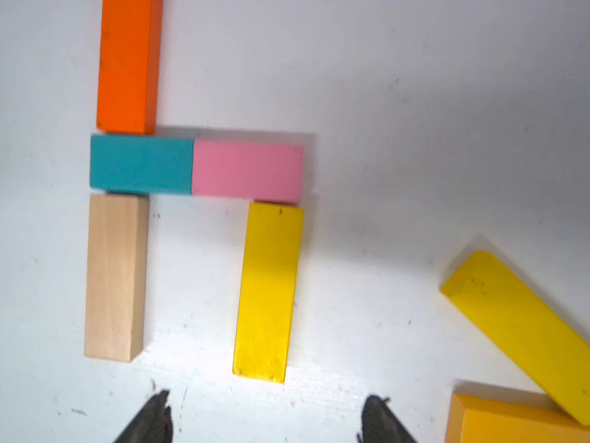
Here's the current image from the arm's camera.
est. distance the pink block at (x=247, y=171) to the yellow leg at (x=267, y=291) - 6 centimeters
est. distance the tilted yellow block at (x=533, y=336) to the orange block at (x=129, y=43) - 25 centimeters
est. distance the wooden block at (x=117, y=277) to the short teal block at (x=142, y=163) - 6 centimeters
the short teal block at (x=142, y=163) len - 6 centimeters
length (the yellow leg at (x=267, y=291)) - 9 centimeters
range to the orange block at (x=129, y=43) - 18 centimeters
